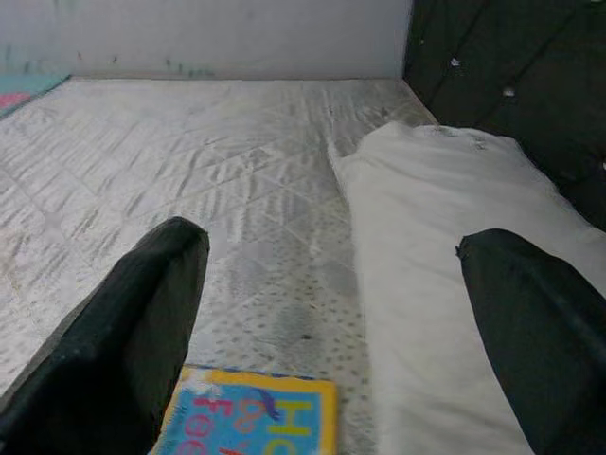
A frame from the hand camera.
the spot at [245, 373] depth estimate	18.2in
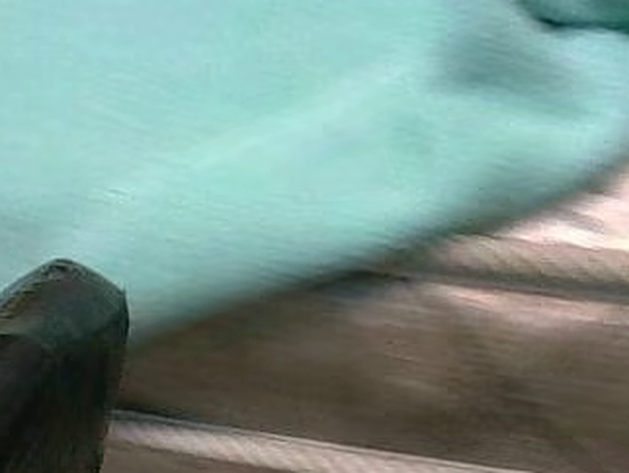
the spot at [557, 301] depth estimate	7.7in
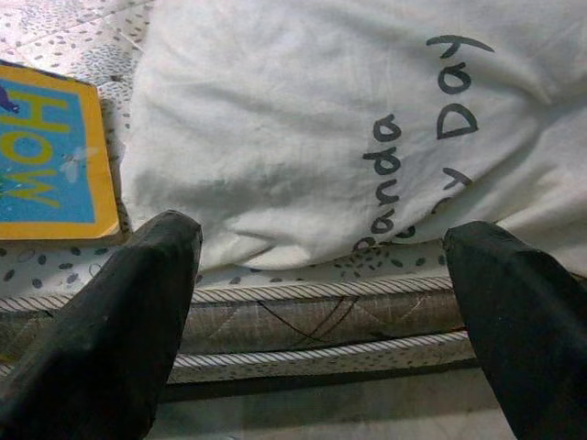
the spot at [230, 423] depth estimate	22.8in
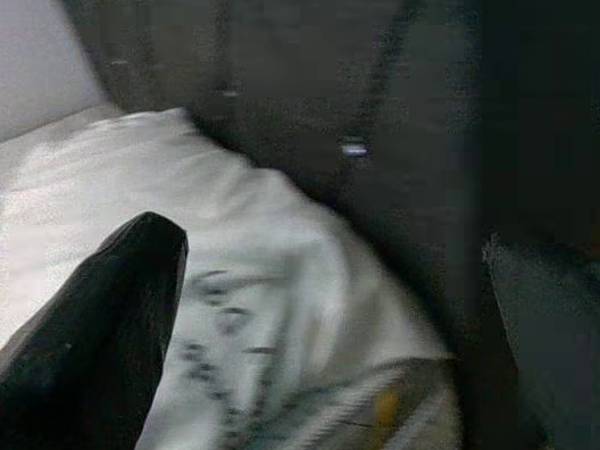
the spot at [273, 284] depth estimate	13.1in
